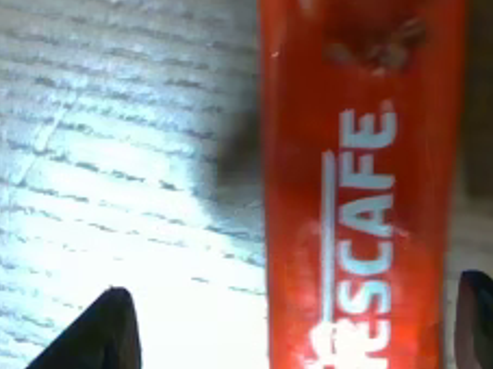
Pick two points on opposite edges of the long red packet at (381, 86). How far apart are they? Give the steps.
Actual size ≈ 2.8 cm
Endpoints: (263, 86), (459, 86)
Apparent size = 459 − 263 = 196 px
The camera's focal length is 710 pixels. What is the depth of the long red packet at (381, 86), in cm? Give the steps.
Depth = focal length × actual size / apparent size = 710 × 2.8 / 196 = 10.1 cm
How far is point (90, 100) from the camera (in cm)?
11.5
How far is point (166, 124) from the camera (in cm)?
11.5
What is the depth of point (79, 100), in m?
0.115
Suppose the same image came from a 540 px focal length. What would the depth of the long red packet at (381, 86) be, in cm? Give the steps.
Depth = focal length × actual size / apparent size = 540 × 2.8 / 196 = 7.7 cm
